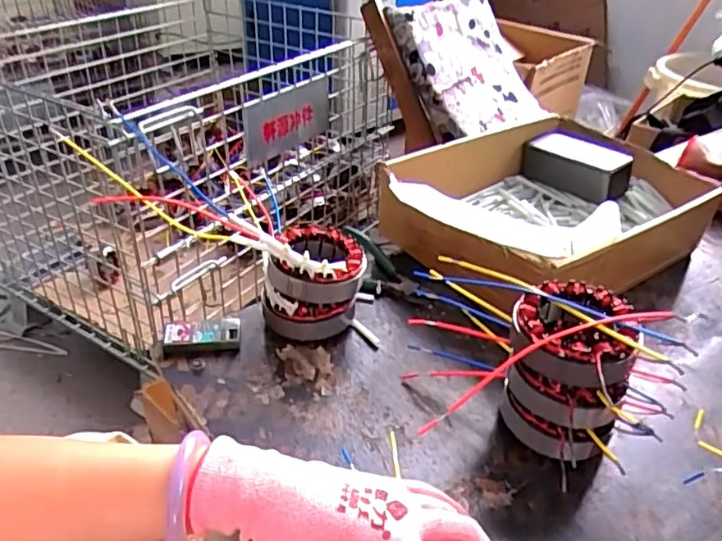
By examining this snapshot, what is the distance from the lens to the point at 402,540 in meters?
0.32

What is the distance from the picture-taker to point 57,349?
4.437 ft

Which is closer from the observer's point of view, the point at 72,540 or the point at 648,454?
the point at 72,540

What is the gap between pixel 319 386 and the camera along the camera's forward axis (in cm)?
51.3

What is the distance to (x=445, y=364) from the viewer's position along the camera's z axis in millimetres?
520

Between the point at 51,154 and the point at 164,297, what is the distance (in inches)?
14.22

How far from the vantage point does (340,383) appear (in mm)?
519

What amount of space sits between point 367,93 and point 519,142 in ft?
2.34

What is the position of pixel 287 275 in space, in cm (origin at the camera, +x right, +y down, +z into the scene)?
(-6.3, 0.5, 52.0)

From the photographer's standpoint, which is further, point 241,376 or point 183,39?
point 183,39

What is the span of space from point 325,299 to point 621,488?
27.5 centimetres

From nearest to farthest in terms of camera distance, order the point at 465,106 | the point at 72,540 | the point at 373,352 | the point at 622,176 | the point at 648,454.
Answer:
the point at 72,540 < the point at 648,454 < the point at 373,352 < the point at 622,176 < the point at 465,106

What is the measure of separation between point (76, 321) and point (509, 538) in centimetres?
107.3

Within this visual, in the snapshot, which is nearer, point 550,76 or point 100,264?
point 100,264

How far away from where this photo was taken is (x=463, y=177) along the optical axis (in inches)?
29.96

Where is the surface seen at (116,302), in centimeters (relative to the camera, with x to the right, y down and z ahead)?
(-46.1, 6.1, 114.0)

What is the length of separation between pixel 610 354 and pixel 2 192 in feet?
4.04

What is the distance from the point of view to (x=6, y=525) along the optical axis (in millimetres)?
320

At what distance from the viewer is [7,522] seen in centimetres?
32.0

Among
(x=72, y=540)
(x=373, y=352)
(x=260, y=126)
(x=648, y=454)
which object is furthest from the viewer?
(x=260, y=126)

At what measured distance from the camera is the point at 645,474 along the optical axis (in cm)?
46.3

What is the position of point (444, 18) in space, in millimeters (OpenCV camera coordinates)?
(181, -547, 1311)

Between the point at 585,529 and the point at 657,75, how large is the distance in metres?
1.61
